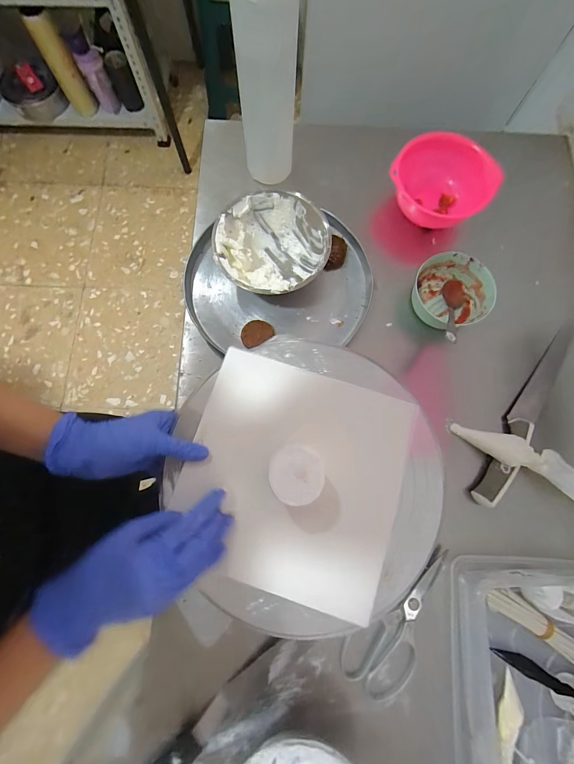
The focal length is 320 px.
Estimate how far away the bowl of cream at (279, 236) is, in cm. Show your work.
Opposite edges: (211, 242), (331, 242)
True size across the line of sight ≈ 18.6 cm
Apparent size = 331 - 211 = 120 px
Distance = focal length * true size / apparent size = 320 * 18.6 / 120 = 49.6 cm
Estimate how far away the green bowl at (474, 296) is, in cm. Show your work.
Opposite edges: (411, 292), (497, 292)
True size across the line of sight ≈ 13.5 cm
Apparent size = 497 - 411 = 86 px
Distance = focal length * true size / apparent size = 320 * 13.5 / 86 = 50.2 cm
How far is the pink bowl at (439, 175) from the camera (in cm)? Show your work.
Opposite edges: (389, 177), (503, 177)
True size across the line of sight ≈ 18.5 cm
Apparent size = 503 - 389 = 114 px
Distance = focal length * true size / apparent size = 320 * 18.5 / 114 = 51.9 cm
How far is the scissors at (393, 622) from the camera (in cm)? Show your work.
Opposite edges: (339, 660), (447, 554)
True size across the line of sight ≈ 19.5 cm
Apparent size = sqrt((447 - 339)^2 + (660 - 554)^2) = 151 px
Distance = focal length * true size / apparent size = 320 * 19.5 / 151 = 41.3 cm
